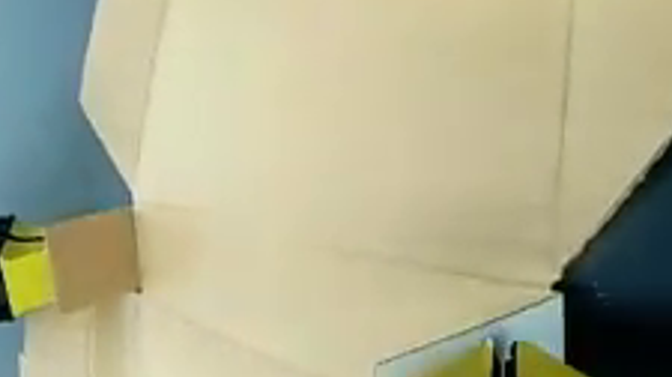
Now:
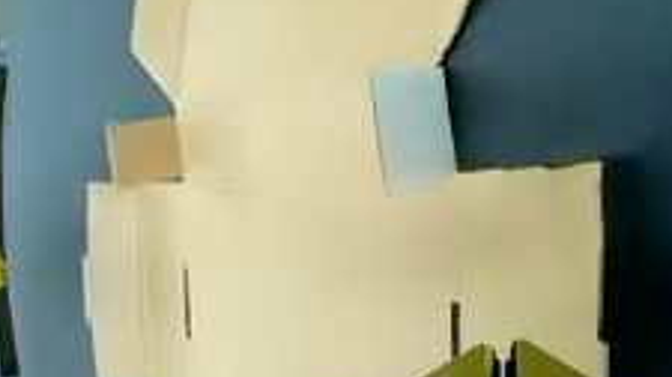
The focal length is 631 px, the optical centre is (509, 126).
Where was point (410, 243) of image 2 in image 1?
out of view
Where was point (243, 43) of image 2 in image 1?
[225, 127]
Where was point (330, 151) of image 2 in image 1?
[352, 340]
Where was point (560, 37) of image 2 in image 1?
out of view
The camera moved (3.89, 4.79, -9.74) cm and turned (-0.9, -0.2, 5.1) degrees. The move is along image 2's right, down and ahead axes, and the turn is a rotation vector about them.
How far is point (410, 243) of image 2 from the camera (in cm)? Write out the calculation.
Same point in image 1: out of view, so can't triangulate
Depth by eye ≈ 23.1 cm
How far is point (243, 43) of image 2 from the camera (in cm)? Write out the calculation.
Same point in image 1: (225, 127)
Lens distortion: too large to triangulate
Depth by eye ≈ 29.7 cm
